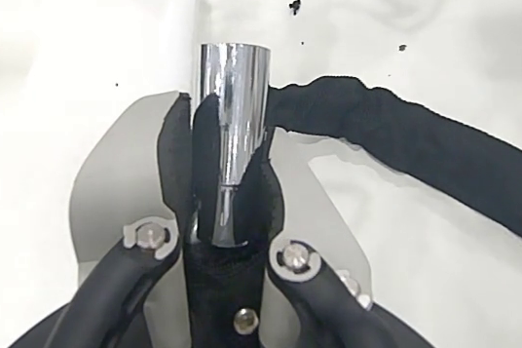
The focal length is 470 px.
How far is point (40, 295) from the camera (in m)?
0.15
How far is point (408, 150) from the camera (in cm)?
22.3
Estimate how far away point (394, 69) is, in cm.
27.8
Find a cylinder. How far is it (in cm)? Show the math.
Pixel: (233, 90)
Opposite edges: (224, 247), (233, 44)
Span in pixels = √((233 - 224)² + (247 - 44)²) = 203 px
Actual span ≈ 5.1 cm
Distance from the camera = focal length · actual span / span in pixels = 470 · 5.1 / 203 = 11.8 cm
